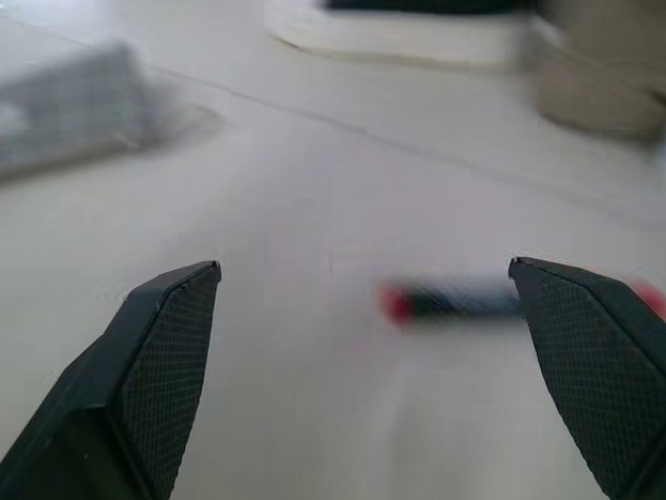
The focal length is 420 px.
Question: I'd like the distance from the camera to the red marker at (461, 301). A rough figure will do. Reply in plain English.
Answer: The red marker at (461, 301) is at a depth of 0.19m.

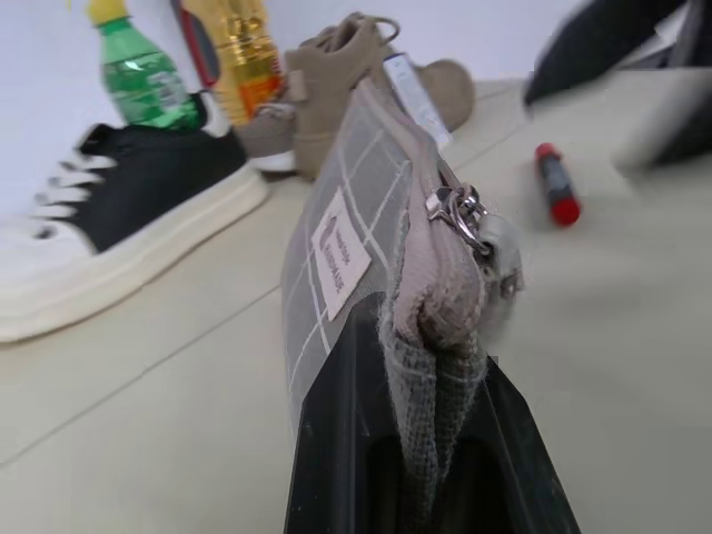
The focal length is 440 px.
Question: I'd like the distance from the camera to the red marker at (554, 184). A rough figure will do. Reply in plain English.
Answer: The red marker at (554, 184) is at a depth of 0.28m.

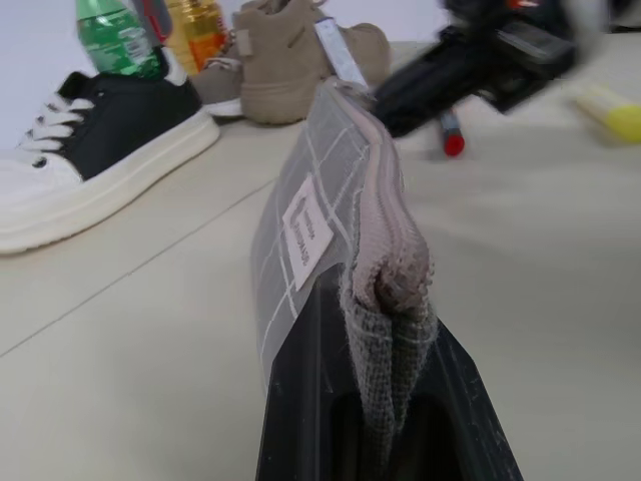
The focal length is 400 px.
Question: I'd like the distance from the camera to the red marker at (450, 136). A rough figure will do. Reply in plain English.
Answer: The red marker at (450, 136) is at a depth of 0.32m.

